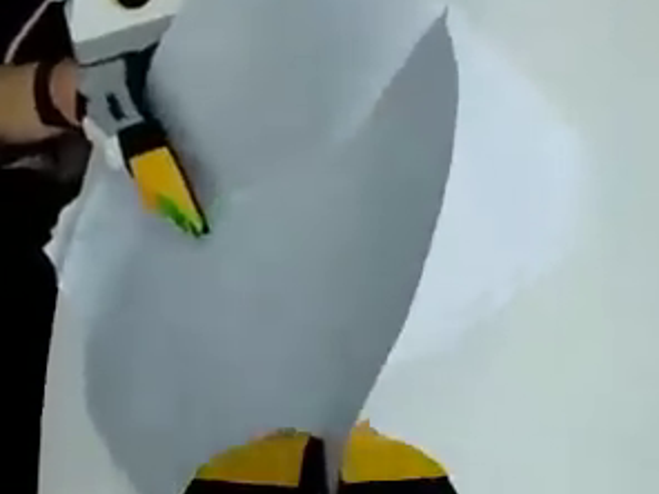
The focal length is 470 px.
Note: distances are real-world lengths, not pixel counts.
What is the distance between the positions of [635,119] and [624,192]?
0.055m

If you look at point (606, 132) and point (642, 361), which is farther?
point (606, 132)

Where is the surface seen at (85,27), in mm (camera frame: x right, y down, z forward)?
(-129, -114, 204)

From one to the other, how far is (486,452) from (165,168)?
0.732 feet

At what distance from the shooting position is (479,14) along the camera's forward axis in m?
0.292

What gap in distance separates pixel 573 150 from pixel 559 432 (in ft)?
0.548

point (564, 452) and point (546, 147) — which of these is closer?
point (564, 452)

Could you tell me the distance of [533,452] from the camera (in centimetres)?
22.3

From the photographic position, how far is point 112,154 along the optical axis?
214mm

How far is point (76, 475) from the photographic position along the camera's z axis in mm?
266

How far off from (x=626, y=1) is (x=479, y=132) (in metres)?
0.181

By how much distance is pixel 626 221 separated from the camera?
24.1 centimetres

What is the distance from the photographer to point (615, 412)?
218mm

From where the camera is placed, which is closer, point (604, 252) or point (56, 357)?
point (604, 252)

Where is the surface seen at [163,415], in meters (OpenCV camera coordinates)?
(-0.099, 0.103, 0.258)

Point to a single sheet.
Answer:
(272,325)

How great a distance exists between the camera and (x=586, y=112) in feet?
0.856

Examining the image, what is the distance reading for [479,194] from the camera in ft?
0.865
